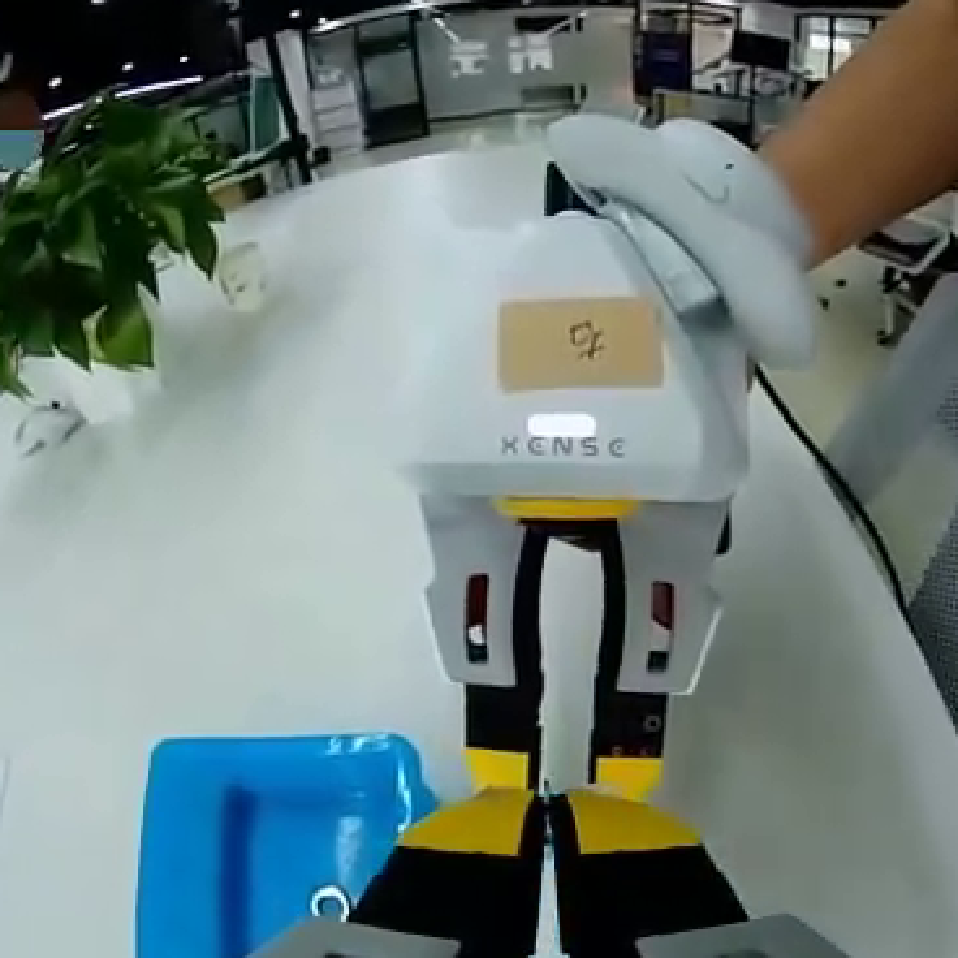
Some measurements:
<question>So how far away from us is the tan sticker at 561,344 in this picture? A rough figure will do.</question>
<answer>Roughly 8 cm from the viewpoint.</answer>
